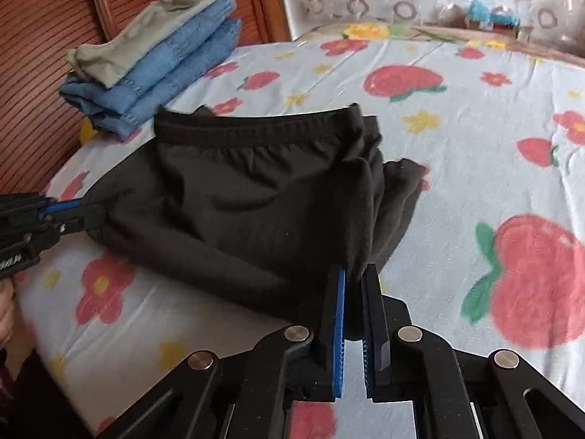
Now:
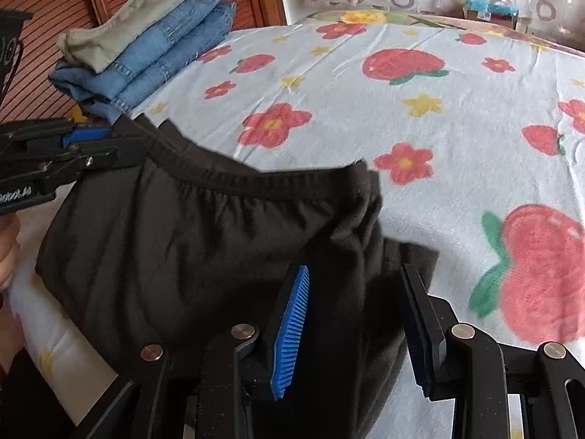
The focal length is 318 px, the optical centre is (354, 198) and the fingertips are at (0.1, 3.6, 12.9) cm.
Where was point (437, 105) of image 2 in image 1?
[435, 122]
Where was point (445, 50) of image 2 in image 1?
[444, 66]
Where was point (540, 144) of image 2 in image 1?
[534, 157]
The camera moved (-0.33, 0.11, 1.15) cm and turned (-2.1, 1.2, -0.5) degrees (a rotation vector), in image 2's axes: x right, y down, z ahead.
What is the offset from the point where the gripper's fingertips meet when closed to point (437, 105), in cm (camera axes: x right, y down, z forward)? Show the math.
Match in image 1: (435, 122)
Lens distortion: small
Without the rotation = (435, 122) rotated by (2.1, -1.2, 0.5) degrees = (429, 111)
Shift in x = 429 - 437 = -8 px, too small to triangulate
Depth ≈ 22.1 cm
Right of the camera ≈ 6.1 cm
Down from the camera ≈ -6.8 cm
Offset = (right, down, depth) - fingertips = (6.1, -6.8, 22.1) - (0.1, 3.6, 12.9) = (6.0, -10.4, 9.2) cm
Would the fingertips close on that exact spot? no
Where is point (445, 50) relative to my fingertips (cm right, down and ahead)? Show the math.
Match in image 1: (444, 66)
Lens distortion: too large to triangulate
Depth ≈ 28.7 cm
Right of the camera ≈ 9.2 cm
Down from the camera ≈ -14.9 cm
Offset = (right, down, depth) - fingertips = (9.2, -14.9, 28.7) - (0.1, 3.6, 12.9) = (9.1, -18.5, 15.8) cm
Would the fingertips close on that exact spot? no
